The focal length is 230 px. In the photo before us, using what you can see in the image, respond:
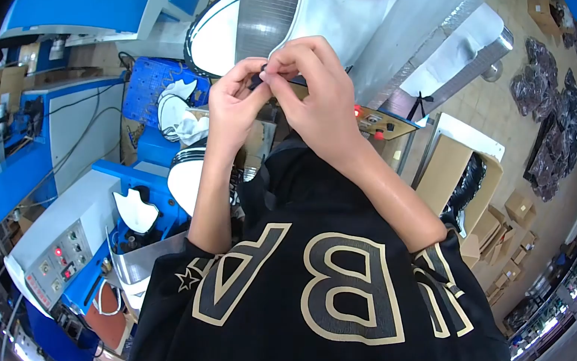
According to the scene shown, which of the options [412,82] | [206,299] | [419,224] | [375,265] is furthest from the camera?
[412,82]

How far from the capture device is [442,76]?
0.353 metres

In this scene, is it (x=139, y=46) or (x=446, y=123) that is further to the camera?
(x=139, y=46)

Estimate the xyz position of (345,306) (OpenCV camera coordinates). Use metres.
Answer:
(0.052, 0.120, 0.190)

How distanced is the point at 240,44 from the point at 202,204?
32.4 centimetres

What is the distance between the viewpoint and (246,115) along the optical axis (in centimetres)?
26.6

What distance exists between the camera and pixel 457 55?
289 mm

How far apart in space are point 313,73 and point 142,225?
88.6cm

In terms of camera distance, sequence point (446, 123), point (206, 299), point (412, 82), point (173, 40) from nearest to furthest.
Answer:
point (206, 299) < point (412, 82) < point (446, 123) < point (173, 40)

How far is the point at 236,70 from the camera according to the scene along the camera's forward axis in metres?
0.253

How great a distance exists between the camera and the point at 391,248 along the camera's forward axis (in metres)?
0.276

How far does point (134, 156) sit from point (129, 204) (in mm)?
1224

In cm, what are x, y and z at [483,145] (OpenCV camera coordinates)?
(101.0, -20.3, 86.5)

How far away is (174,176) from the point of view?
59.5cm

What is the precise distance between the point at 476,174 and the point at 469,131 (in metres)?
0.235

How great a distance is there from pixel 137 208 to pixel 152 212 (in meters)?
0.066

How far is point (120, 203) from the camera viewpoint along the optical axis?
0.723 meters

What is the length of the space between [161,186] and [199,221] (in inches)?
33.34

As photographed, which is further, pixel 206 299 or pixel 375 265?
pixel 375 265

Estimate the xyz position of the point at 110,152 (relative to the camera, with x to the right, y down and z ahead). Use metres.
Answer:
(-1.469, -0.250, 1.445)

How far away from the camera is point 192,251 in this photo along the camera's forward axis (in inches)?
12.91

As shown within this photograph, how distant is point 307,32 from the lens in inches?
10.12
